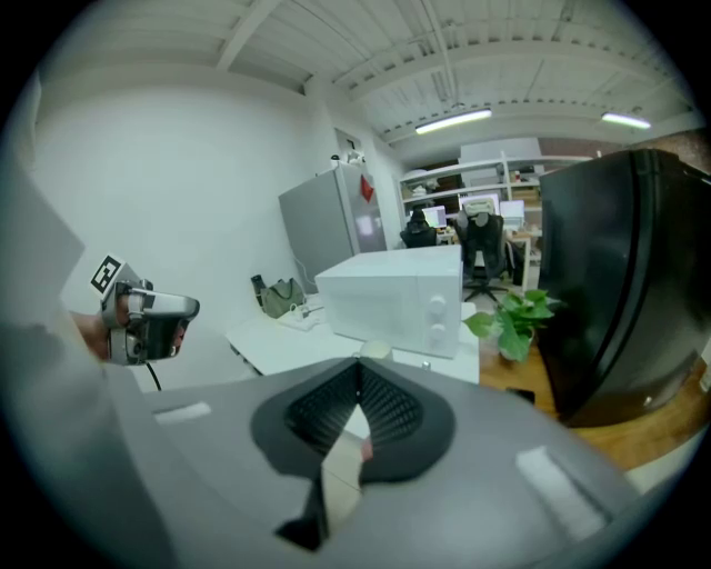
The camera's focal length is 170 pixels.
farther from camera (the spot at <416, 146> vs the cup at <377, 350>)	The spot at <416, 146>.
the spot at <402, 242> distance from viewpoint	2.72 m.
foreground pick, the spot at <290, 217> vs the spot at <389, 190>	The spot at <290, 217>.
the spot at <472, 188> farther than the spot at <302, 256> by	1.18 m.
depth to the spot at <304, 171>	1.29 m.
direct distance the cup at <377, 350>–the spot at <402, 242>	2.54 m.
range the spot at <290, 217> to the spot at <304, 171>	0.56 m.
